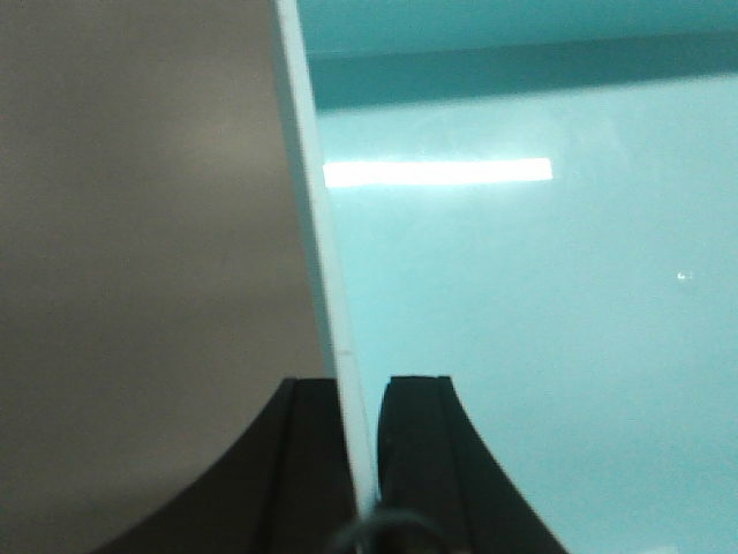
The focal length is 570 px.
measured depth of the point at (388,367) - 19.3 cm
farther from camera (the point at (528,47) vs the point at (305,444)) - the point at (528,47)
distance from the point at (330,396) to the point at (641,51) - 23.0 cm
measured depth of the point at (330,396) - 9.9 cm
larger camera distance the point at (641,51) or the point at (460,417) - the point at (641,51)
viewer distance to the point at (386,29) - 21.4 cm
